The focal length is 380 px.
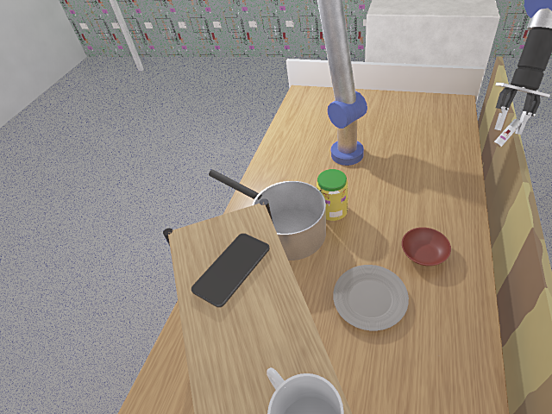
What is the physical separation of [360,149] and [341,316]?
2.014 ft

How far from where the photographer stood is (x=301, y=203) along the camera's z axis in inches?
45.05

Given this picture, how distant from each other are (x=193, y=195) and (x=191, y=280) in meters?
1.566

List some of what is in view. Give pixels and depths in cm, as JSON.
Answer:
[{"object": "pot", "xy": [291, 214], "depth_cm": 115.6}, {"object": "jar", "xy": [334, 193], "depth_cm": 103.4}, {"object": "mug", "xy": [303, 395], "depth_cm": 50.4}, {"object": "plate", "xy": [371, 297], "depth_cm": 92.3}]

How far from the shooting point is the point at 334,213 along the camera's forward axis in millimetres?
1089

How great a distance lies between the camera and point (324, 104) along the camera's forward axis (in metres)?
1.567

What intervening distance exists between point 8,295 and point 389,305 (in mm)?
1805

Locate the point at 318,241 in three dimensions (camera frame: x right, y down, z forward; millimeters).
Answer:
(117, 93, 1030)

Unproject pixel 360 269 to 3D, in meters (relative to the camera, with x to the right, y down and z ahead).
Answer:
(0.219, 0.162, 0.972)

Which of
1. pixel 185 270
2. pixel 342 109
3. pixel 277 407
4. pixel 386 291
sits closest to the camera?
pixel 277 407

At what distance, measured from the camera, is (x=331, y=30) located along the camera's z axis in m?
1.024

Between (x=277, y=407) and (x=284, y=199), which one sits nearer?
(x=277, y=407)

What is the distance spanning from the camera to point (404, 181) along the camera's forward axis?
47.01 inches

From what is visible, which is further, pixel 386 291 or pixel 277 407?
pixel 386 291

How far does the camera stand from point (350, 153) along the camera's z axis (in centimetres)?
127.0

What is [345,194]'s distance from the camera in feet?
3.467

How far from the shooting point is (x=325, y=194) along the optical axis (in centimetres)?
104.3

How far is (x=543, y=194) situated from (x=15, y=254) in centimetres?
271.7
